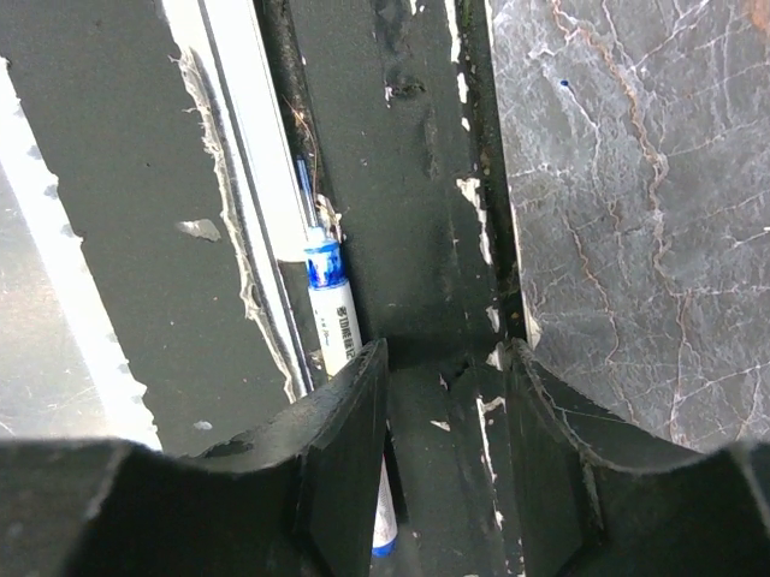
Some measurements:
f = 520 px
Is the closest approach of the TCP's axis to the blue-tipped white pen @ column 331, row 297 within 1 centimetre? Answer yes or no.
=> no
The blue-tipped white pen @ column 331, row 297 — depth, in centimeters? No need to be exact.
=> 14
